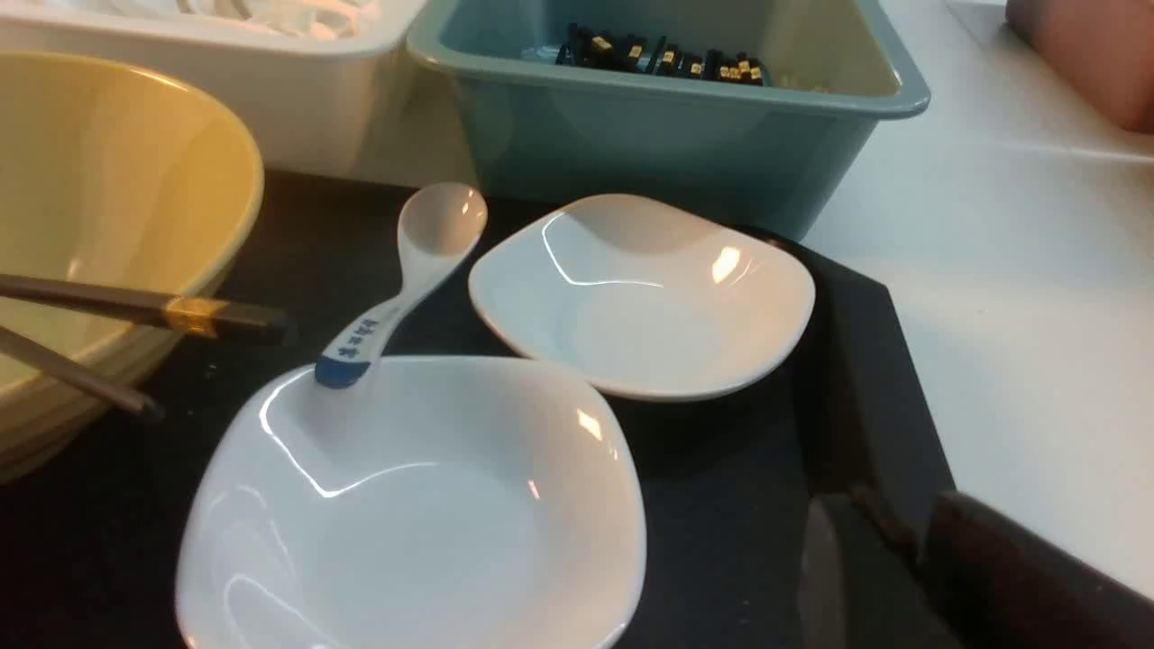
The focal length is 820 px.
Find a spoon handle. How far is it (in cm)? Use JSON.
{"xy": [354, 350], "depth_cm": 27.8}
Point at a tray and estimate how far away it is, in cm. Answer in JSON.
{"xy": [827, 429], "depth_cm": 30.0}
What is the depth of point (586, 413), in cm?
27.0
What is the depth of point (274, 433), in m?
0.259
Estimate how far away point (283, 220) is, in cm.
40.1
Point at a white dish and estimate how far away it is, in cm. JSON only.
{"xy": [627, 291], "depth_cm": 37.0}
